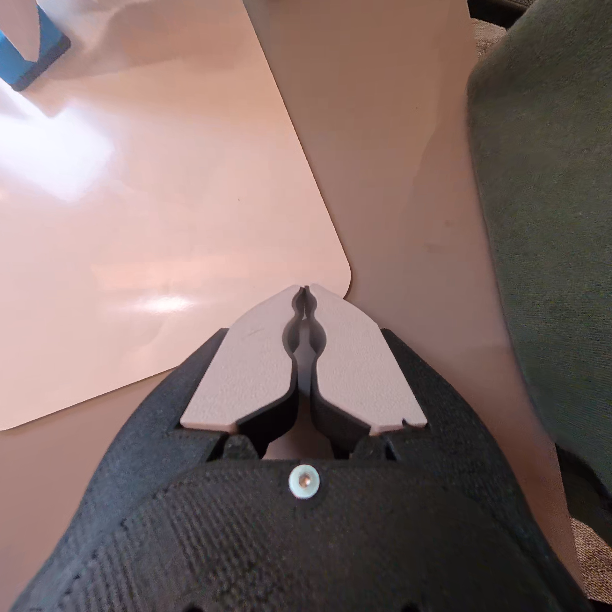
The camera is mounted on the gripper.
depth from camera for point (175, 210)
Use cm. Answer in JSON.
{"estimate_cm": 15.7}
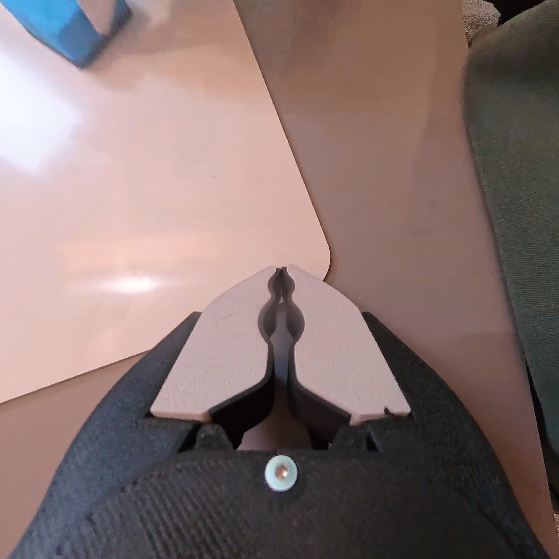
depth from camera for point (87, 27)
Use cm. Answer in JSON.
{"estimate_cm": 15.7}
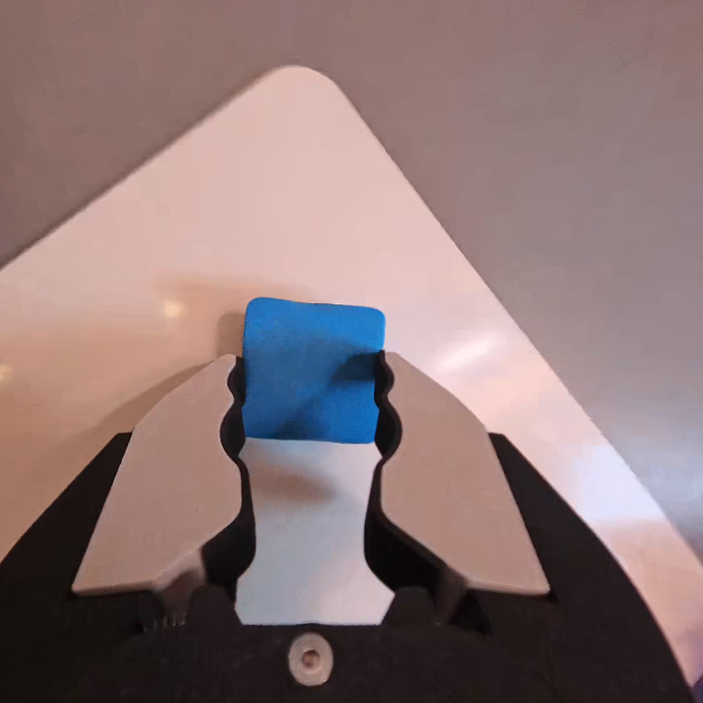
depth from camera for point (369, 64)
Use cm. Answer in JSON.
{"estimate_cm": 17.8}
